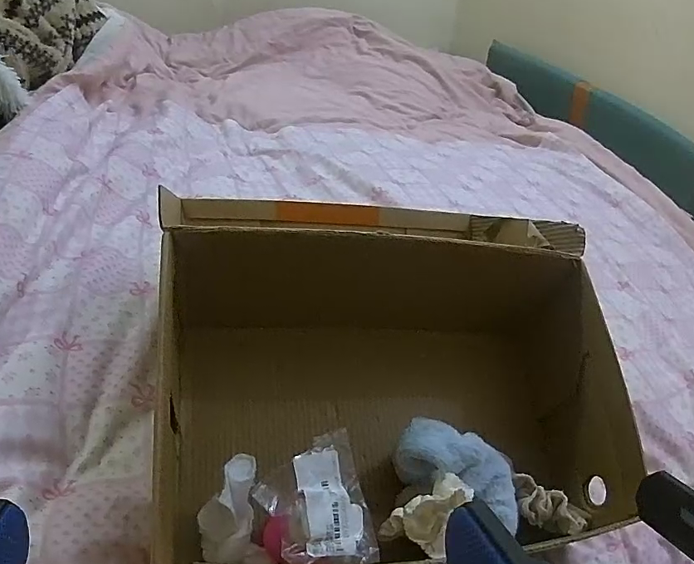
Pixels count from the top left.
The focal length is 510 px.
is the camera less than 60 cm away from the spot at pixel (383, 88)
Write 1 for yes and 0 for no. 0
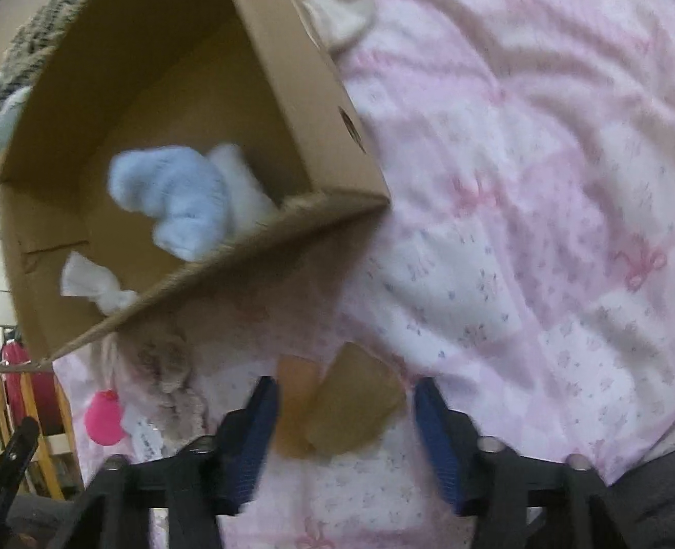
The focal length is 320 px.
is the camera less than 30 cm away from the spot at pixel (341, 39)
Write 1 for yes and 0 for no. 1
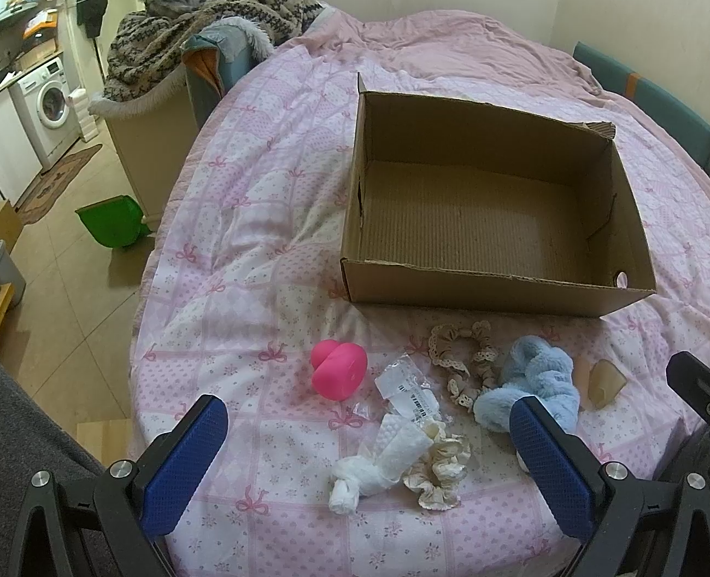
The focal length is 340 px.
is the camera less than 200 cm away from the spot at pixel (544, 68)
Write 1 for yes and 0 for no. 1
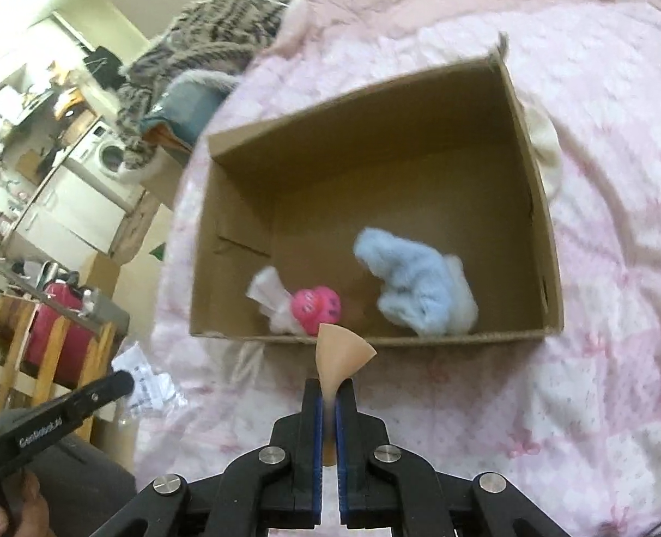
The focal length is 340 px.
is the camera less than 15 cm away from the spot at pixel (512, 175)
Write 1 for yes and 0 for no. 0
